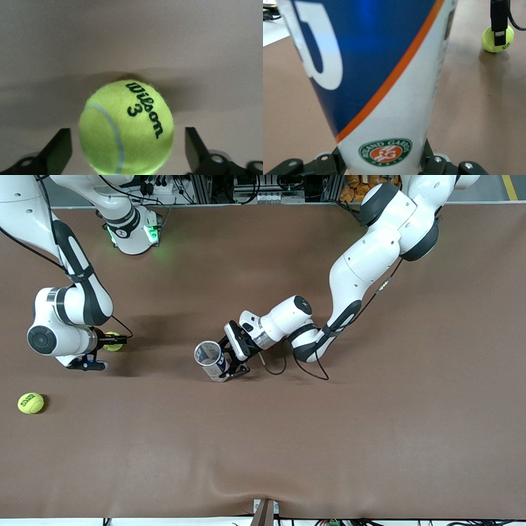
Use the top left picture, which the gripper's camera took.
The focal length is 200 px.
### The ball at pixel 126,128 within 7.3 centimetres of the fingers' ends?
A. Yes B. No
A

